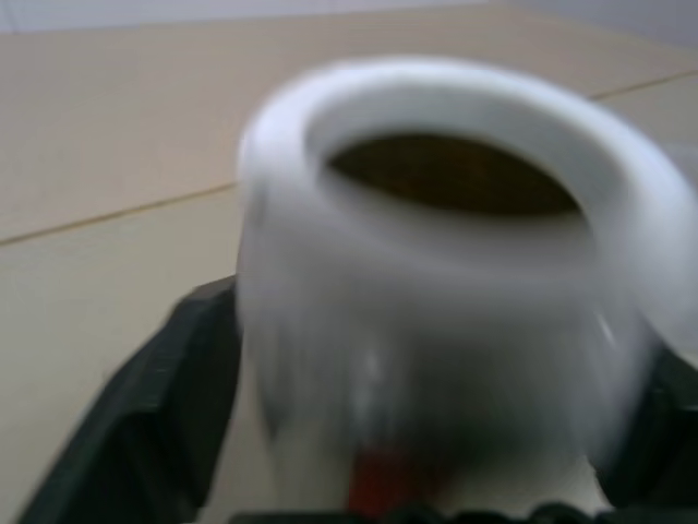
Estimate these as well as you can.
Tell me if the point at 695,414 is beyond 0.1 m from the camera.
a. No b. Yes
a
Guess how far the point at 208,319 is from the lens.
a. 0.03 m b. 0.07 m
b
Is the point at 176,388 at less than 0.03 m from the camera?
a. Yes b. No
b
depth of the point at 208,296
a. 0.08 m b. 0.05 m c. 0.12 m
a
